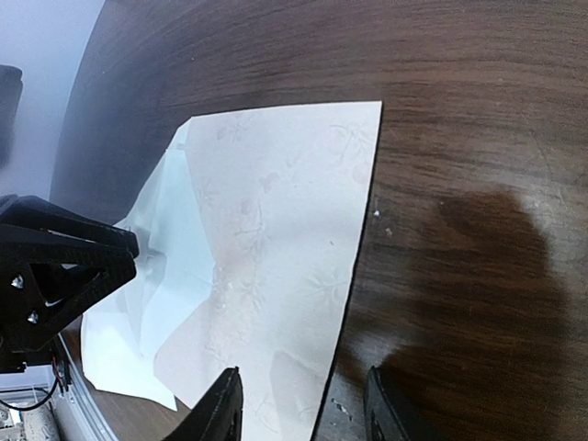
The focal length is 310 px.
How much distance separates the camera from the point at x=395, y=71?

9.9 centimeters

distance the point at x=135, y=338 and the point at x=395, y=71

22.8 centimeters

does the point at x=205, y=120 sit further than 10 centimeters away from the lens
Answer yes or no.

Yes

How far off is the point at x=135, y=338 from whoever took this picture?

19.4 centimeters

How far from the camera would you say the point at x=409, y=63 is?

9.6 centimeters

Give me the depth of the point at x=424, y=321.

8.7 centimeters

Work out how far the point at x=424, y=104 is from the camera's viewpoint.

9.2 centimeters

